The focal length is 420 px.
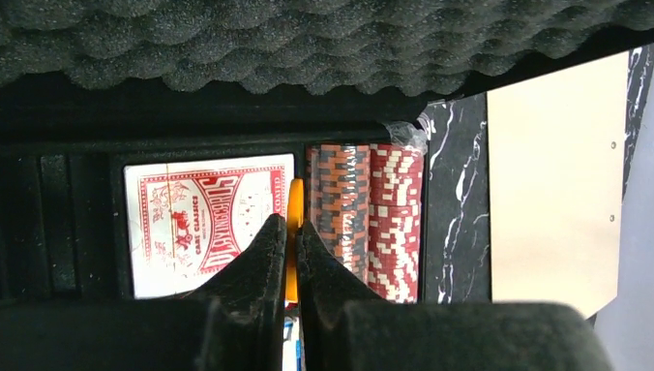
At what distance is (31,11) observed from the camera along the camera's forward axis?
0.332ft

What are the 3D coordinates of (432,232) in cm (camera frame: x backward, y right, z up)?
(-35.5, 8.7, -3.9)

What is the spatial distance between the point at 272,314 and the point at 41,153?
136 mm

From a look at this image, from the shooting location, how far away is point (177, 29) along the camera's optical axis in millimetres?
123

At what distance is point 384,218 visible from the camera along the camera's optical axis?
26.3cm

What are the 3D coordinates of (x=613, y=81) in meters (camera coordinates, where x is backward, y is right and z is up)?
(-0.482, 0.318, 0.115)

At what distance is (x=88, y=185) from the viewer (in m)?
0.18

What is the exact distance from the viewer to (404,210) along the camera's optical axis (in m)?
0.26

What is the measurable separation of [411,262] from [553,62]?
137 mm

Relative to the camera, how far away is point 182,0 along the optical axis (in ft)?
0.38

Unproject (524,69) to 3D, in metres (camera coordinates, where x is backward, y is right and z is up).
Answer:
(-0.227, 0.104, 0.061)

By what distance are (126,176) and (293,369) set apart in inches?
5.83

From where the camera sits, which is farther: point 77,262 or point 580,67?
point 580,67

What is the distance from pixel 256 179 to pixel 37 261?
0.11 m

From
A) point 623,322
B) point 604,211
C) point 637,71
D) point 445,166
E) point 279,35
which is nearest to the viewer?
point 279,35

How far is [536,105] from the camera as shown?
1.351ft

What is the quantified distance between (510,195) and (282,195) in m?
0.27

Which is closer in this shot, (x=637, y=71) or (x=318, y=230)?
(x=318, y=230)

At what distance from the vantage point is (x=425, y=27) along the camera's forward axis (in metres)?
0.16

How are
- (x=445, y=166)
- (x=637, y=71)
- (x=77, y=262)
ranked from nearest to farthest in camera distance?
(x=77, y=262) → (x=445, y=166) → (x=637, y=71)

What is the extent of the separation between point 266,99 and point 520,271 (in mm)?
350

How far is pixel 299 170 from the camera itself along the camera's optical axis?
0.780ft

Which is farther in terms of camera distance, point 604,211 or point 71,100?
point 604,211
